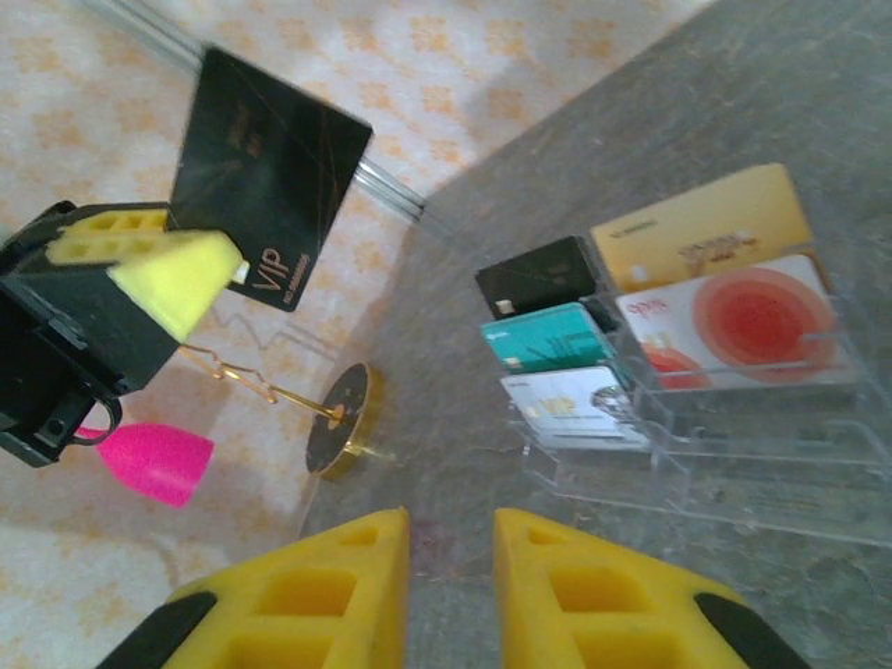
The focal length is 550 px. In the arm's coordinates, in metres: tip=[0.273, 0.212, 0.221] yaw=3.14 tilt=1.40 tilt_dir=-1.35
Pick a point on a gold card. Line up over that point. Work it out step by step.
Gold card: pixel (697, 230)
Spot straight below the gripper: below the image
Error right in the image ≈ 0.039 m
Error up in the image ≈ 0.153 m
Image right, in the arm's axes = (cos(yaw), sin(yaw)) = (cos(3.14), sin(3.14)) = (-1.000, 0.002)
Image up, in the arm's axes = (-sin(yaw), cos(yaw)) = (-0.002, -1.000)
Move = error right × image right + error up × image up = 0.039 × (-1.000, 0.002) + 0.153 × (-0.002, -1.000) = (-0.039, -0.153) m
Target = tip + move = (0.273, 0.212) + (-0.039, -0.153) = (0.234, 0.059) m
Distance to move = √((-0.039)² + (-0.153)²) = 0.158 m
Lined up to begin with (within 0.02 m)? 0.158 ≥ 0.02, so no
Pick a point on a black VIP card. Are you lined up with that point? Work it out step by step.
Black VIP card: pixel (272, 180)
Spot straight below the gripper: below the image
Error right in the image ≈ -0.033 m
Error up in the image ≈ 0.122 m
Image right, in the arm's axes = (cos(yaw), sin(yaw)) = (cos(3.14), sin(3.14)) = (-1.000, 0.002)
Image up, in the arm's axes = (-sin(yaw), cos(yaw)) = (-0.002, -1.000)
Move = error right × image right + error up × image up = -0.033 × (-1.000, 0.002) + 0.122 × (-0.002, -1.000) = (0.033, -0.122) m
Target = tip + move = (0.273, 0.212) + (0.033, -0.122) = (0.306, 0.090) m
Distance to move = √(0.033² + (-0.122)²) = 0.126 m
Lined up (within 0.02 m)? 0.126 ≥ 0.02, so no
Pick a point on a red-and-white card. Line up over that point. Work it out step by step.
Red-and-white card: pixel (739, 321)
Spot straight below the gripper: below the image
Error right in the image ≈ 0.029 m
Error up in the image ≈ 0.122 m
Image right, in the arm's axes = (cos(yaw), sin(yaw)) = (cos(3.14), sin(3.14)) = (-1.000, 0.002)
Image up, in the arm's axes = (-sin(yaw), cos(yaw)) = (-0.002, -1.000)
Move = error right × image right + error up × image up = 0.029 × (-1.000, 0.002) + 0.122 × (-0.002, -1.000) = (-0.029, -0.122) m
Target = tip + move = (0.273, 0.212) + (-0.029, -0.122) = (0.244, 0.090) m
Distance to move = √((-0.029)² + (-0.122)²) = 0.125 m
Lined up to begin with (within 0.02 m)? 0.125 ≥ 0.02, so no
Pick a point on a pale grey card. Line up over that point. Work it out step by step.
Pale grey card: pixel (572, 400)
Spot straight below the gripper: below the image
Error right in the image ≈ -0.073 m
Error up in the image ≈ 0.158 m
Image right, in the arm's axes = (cos(yaw), sin(yaw)) = (cos(3.14), sin(3.14)) = (-1.000, 0.002)
Image up, in the arm's axes = (-sin(yaw), cos(yaw)) = (-0.002, -1.000)
Move = error right × image right + error up × image up = -0.073 × (-1.000, 0.002) + 0.158 × (-0.002, -1.000) = (0.073, -0.158) m
Target = tip + move = (0.273, 0.212) + (0.073, -0.158) = (0.346, 0.054) m
Distance to move = √(0.073² + (-0.158)²) = 0.174 m
Lined up to begin with (within 0.02 m)? 0.174 ≥ 0.02, so no
